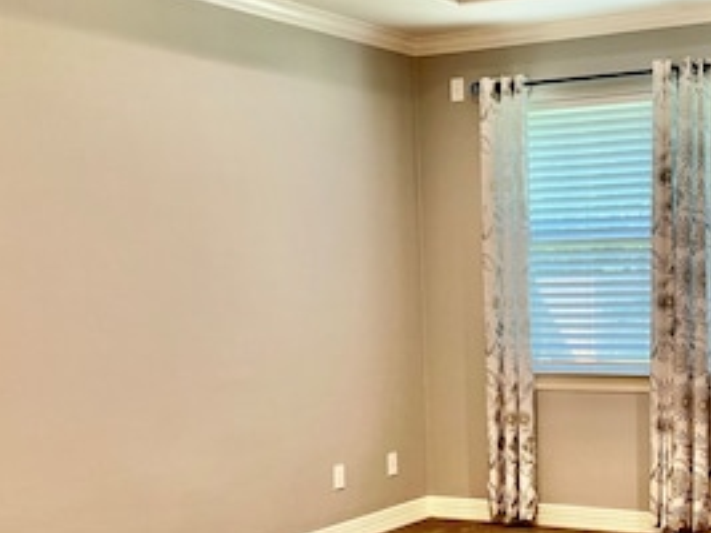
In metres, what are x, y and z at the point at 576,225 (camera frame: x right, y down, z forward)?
(1.15, -0.22, 6.38)

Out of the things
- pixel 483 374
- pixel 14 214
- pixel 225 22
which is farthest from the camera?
pixel 483 374

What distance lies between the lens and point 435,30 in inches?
258

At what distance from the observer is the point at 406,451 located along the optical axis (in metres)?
6.68

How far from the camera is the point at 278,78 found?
591 centimetres

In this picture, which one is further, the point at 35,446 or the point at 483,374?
the point at 483,374

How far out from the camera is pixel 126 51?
5.17 metres

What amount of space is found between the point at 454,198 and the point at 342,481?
165 centimetres

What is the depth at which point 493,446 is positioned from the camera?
21.2ft

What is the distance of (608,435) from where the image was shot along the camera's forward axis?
6.26 meters

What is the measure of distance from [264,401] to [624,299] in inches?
74.7

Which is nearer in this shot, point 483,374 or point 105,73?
point 105,73

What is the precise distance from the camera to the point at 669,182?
5.95m

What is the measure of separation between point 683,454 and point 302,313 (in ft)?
6.50

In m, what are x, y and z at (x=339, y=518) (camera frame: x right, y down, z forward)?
(-0.08, 1.26, 6.18)

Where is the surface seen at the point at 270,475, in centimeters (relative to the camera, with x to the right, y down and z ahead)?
(-39, 97, 576)

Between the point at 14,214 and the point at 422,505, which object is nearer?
the point at 14,214

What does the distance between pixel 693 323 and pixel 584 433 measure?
88 centimetres

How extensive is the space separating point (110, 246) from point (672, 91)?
2747 millimetres

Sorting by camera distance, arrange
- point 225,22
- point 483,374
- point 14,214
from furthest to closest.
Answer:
point 483,374 → point 225,22 → point 14,214

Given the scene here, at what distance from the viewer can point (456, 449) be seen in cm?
677

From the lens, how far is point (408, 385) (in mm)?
6719

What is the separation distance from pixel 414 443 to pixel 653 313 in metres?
1.56
